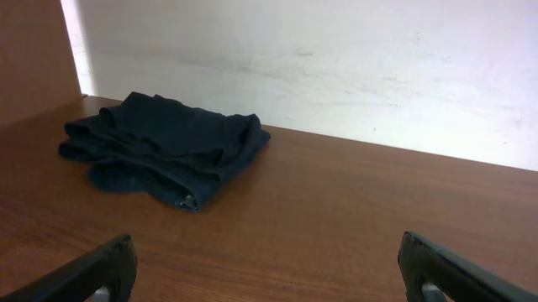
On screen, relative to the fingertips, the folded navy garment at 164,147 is higher.
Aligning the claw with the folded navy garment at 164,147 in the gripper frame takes 15.8 cm left and 10.2 cm down.
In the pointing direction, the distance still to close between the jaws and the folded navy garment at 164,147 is 29.7 cm.
